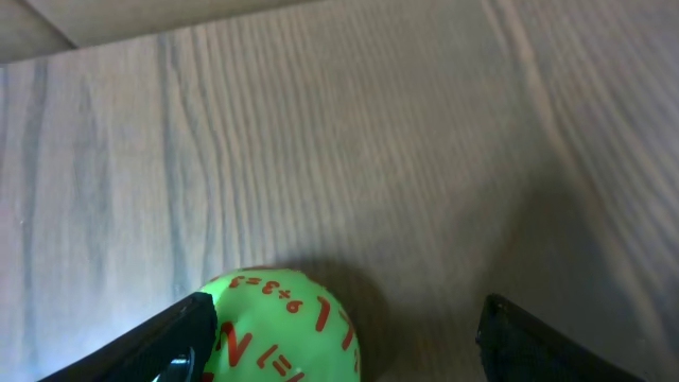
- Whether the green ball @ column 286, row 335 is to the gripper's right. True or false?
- false
